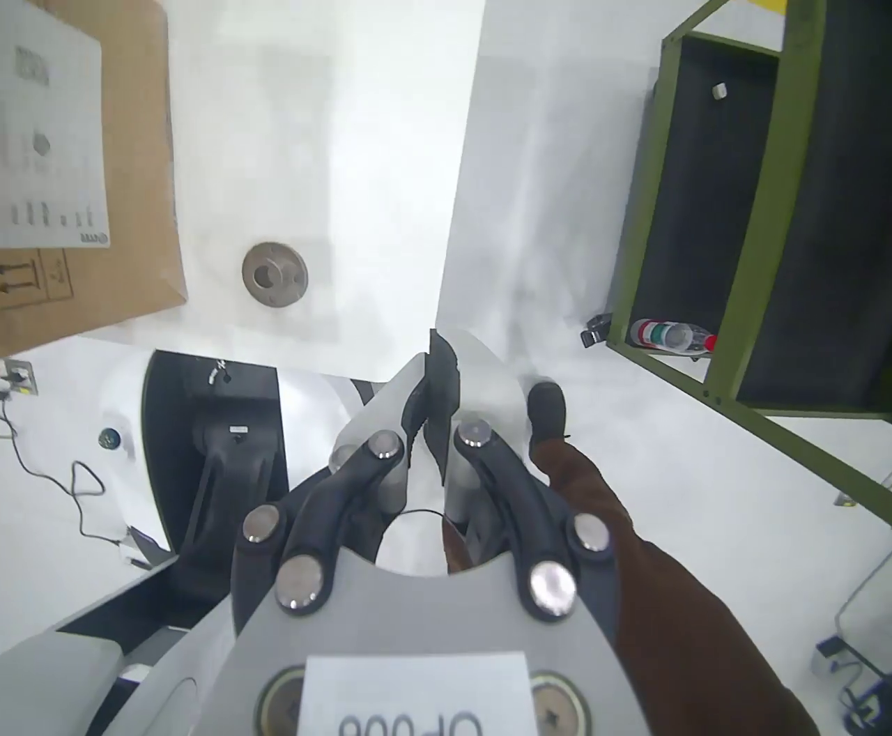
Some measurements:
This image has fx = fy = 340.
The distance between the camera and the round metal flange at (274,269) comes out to 275 mm.
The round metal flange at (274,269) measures 53 mm across.
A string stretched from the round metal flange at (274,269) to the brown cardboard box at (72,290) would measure 126 mm.
